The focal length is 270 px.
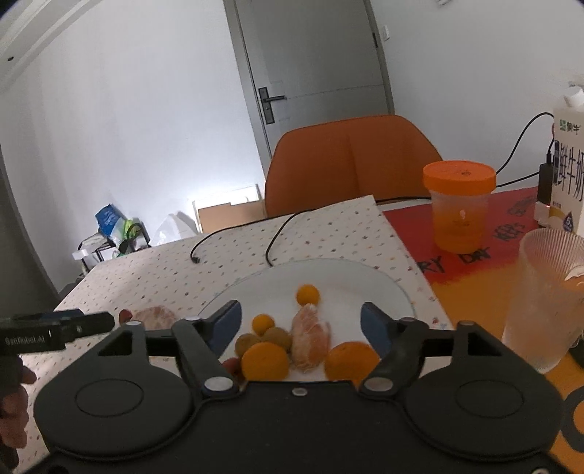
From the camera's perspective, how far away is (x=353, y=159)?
70.3 cm

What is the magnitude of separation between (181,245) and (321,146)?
0.428m

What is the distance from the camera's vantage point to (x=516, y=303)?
158 mm

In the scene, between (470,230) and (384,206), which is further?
(384,206)

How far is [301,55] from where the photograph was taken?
1350mm

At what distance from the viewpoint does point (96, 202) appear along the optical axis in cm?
172.0

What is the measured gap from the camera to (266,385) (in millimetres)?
56

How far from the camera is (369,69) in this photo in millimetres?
1392

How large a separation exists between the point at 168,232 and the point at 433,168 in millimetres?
1635

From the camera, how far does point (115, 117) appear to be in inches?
57.49

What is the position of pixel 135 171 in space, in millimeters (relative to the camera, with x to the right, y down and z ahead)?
(-1175, -490, 1646)

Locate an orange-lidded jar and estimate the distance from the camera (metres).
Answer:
[460,208], 0.289 metres

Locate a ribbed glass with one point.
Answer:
[548,295]

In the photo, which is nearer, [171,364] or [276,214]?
[171,364]

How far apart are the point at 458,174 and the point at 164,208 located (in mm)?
1894

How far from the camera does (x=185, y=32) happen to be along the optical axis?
1.250 metres

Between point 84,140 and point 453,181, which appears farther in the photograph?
point 84,140

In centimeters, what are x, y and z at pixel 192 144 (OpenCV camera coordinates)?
(-69.5, -62.3, 159.3)

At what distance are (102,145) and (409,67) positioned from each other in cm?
207.4
